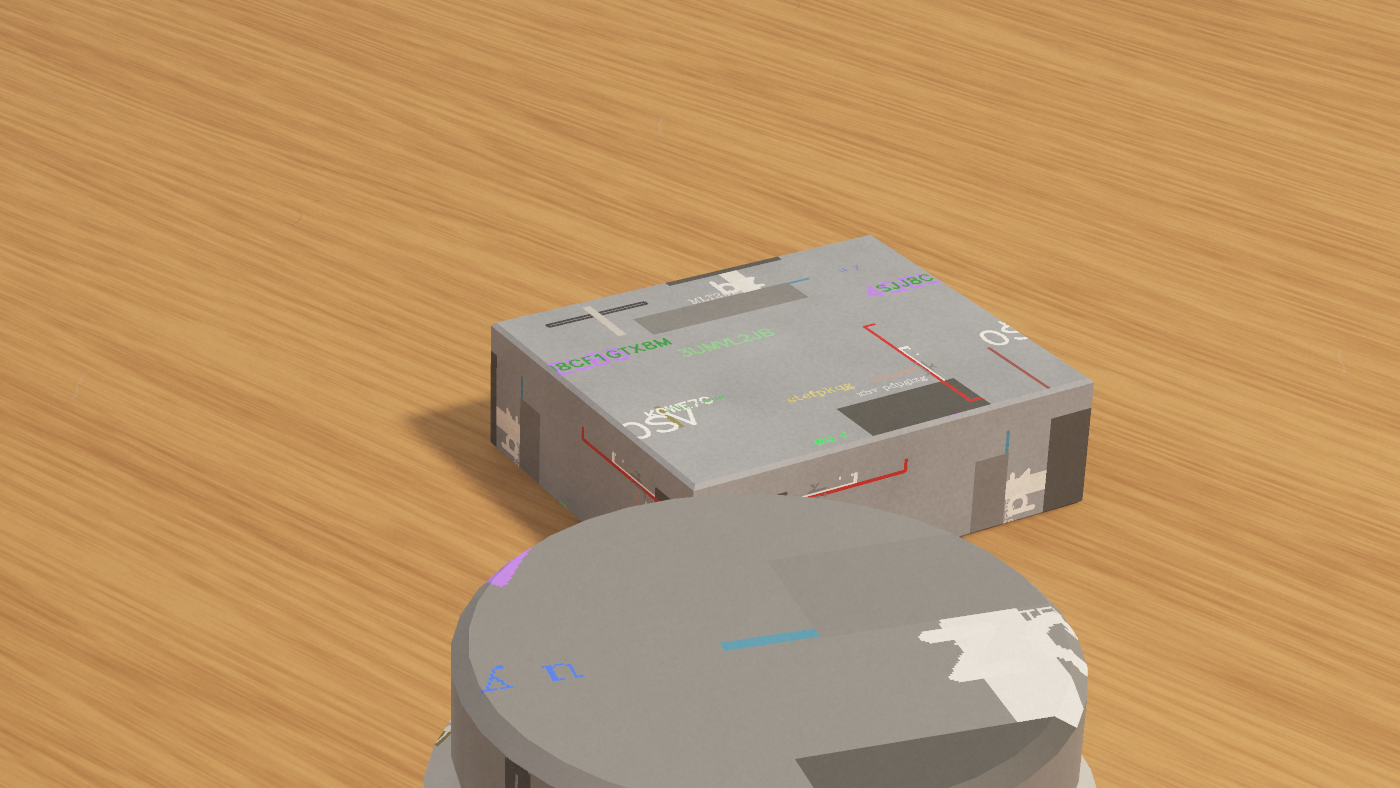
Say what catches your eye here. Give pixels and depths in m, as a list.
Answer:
- box [793,394]: 0.616 m

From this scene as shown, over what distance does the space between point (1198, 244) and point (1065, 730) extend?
40.0cm

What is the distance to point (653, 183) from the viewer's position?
30.18 inches

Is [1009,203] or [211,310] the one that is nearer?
[211,310]

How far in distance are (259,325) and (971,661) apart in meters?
0.35

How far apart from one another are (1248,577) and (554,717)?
285 mm

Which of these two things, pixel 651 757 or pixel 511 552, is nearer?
pixel 651 757

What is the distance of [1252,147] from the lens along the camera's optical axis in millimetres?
797

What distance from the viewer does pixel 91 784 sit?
0.54 metres

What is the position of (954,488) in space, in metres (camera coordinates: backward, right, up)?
(-0.618, 0.047, -0.018)

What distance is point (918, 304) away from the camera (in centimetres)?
65.2

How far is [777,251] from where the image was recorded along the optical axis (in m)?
0.74

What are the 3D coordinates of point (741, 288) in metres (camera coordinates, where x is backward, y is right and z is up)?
(-0.655, 0.008, 0.021)

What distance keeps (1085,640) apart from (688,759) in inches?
9.99

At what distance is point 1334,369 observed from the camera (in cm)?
69.3

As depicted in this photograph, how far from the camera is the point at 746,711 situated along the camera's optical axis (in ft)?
1.18

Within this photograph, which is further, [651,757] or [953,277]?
[953,277]

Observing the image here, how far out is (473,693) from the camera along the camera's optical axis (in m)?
0.36
